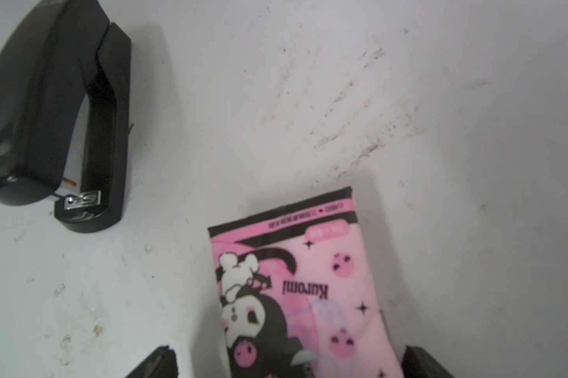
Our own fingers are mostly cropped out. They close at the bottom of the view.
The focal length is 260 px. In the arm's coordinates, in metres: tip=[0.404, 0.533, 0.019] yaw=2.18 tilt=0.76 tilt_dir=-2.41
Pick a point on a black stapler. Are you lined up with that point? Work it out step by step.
Black stapler: at (62, 59)
Going straight down, the gripper lands at: (282, 362)
Error right in the image ≈ -0.085 m
Error up in the image ≈ 0.105 m
Image right, in the arm's axes = (cos(yaw), sin(yaw)) = (cos(2.18), sin(2.18)) = (-0.572, 0.820)
Image up, in the arm's axes = (-sin(yaw), cos(yaw)) = (-0.820, -0.572)
Move = error right · image right + error up · image up = -0.085 · (-0.572, 0.820) + 0.105 · (-0.820, -0.572) = (-0.037, -0.130) m
Target = tip + move = (0.404, 0.533) + (-0.037, -0.130) = (0.367, 0.403) m
Length of the move = √((-0.037)² + (-0.130)²) = 0.135 m
Lined up (within 0.02 m)? 0.135 ≥ 0.02, so no
